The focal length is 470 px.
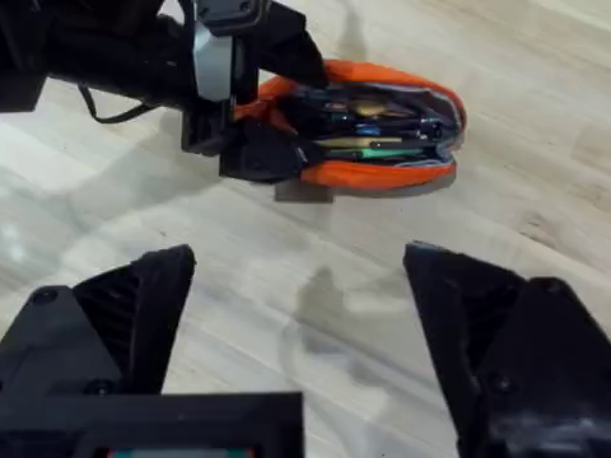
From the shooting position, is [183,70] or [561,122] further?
[561,122]

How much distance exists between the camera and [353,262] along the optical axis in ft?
1.593

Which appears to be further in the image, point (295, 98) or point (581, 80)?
point (581, 80)

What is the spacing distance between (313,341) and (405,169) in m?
0.199

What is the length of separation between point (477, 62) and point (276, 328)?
1.145ft

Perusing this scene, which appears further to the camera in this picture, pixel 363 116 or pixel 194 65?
pixel 363 116

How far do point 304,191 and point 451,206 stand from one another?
0.152 m

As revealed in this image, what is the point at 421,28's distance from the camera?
0.496 m

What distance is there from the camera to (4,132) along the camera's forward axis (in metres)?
0.530

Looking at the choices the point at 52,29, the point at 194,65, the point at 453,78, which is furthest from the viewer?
the point at 453,78

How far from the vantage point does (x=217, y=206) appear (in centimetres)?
50.2

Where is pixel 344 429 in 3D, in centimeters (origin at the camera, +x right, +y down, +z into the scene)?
(3.9, 20.3, 47.5)

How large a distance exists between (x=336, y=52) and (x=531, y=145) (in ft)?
0.736

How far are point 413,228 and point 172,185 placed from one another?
262 mm

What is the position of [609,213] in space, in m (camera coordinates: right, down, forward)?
(0.301, -0.016, 0.467)

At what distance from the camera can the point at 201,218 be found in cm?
50.3

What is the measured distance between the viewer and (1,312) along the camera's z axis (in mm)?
515

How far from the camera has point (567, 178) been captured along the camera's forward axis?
472 millimetres

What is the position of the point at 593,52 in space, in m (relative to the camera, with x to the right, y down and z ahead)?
(0.295, -0.181, 0.479)

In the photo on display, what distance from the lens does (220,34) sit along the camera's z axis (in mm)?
268

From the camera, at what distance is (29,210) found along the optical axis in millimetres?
521

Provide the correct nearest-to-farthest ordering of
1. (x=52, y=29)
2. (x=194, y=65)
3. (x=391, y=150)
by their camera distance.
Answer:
1. (x=52, y=29)
2. (x=194, y=65)
3. (x=391, y=150)

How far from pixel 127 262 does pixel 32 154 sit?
0.560 ft
